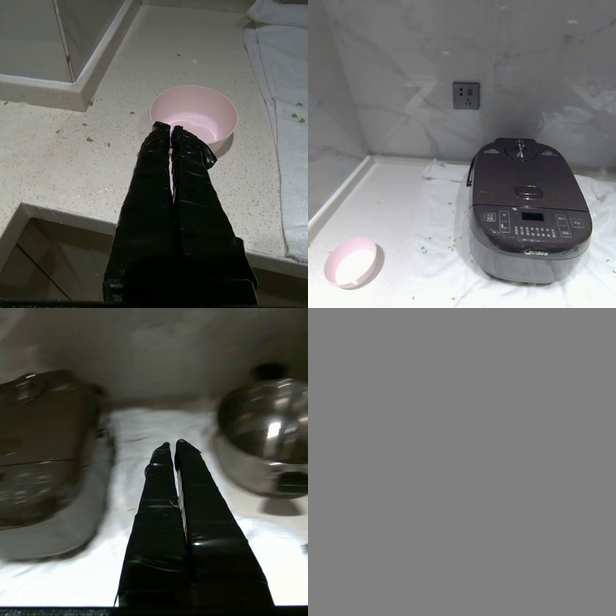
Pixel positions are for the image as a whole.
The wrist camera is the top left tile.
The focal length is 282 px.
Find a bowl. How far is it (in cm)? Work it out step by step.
Pixel: (193, 114)
Edges: (160, 94), (233, 130)
Span in the image = √((233 − 160)² + (130 − 94)²) = 81 px
Real span ≈ 12.6 cm
Distance from the camera = focal length × real span ÷ span in the image = 282 × 12.6 ÷ 81 = 43.9 cm
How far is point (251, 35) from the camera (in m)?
0.567
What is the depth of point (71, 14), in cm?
38.9
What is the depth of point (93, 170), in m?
0.376
